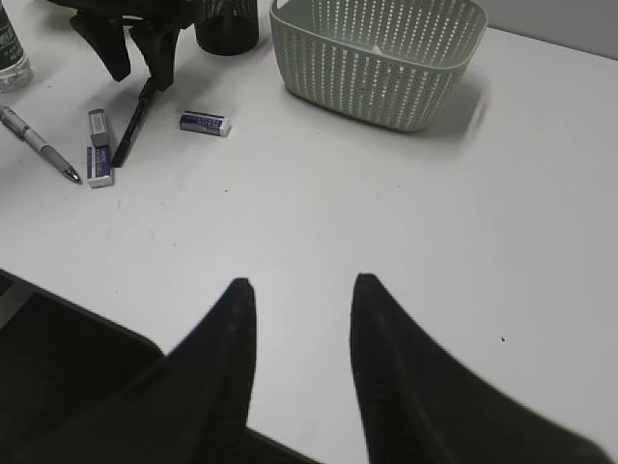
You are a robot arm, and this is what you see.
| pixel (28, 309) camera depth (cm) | 111.5 |
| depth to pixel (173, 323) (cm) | 35.7 |
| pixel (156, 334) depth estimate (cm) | 35.1 |
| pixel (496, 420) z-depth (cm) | 6.4 |
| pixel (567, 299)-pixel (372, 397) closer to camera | pixel (372, 397) |
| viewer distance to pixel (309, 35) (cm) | 44.6 |
